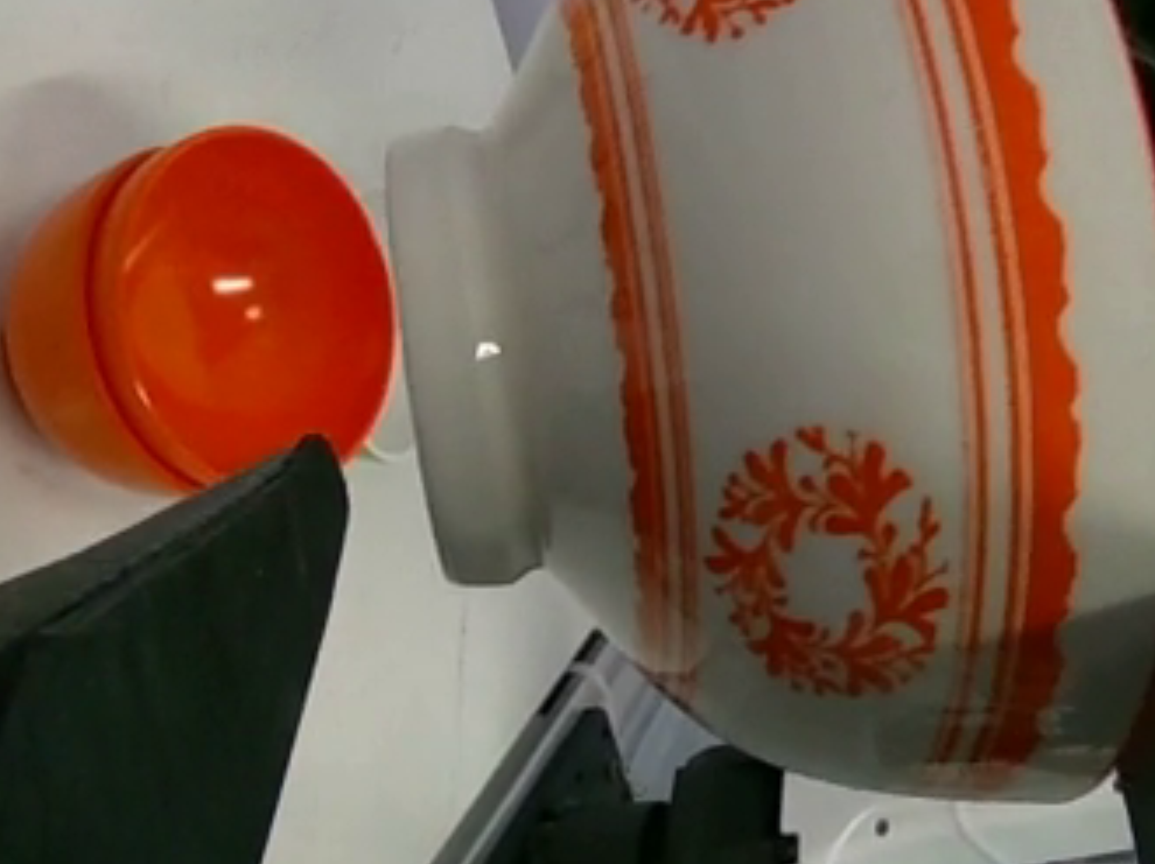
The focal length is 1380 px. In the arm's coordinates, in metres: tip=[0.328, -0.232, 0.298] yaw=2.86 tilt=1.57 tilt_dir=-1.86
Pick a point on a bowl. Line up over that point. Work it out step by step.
Bowl: pixel (792, 299)
Spot straight below the gripper: left of the image
Gap right in the image ≈ -0.038 m (measured parallel to the ground, though from here the point appears right of the landing spot)
Gap up in the image ≈ -0.010 m
Image right, in the arm's axes = (cos(yaw), sin(yaw)) = (cos(2.86), sin(2.86)) = (-0.961, 0.278)
Image up, in the arm's axes = (-sin(yaw), cos(yaw)) = (-0.278, -0.961)
Move = gap right × image right + gap up × image up = -0.038 × (-0.961, 0.278) + (-0.010) × (-0.278, -0.961) = (0.039, -0.001) m
Target = tip + move = (0.328, -0.232) + (0.039, -0.001) = (0.367, -0.233) m
Distance to move = √(0.039² + (-0.001)²) = 0.039 m
Lined up to begin with (within 0.02 m)? 0.039 ≥ 0.02, so no
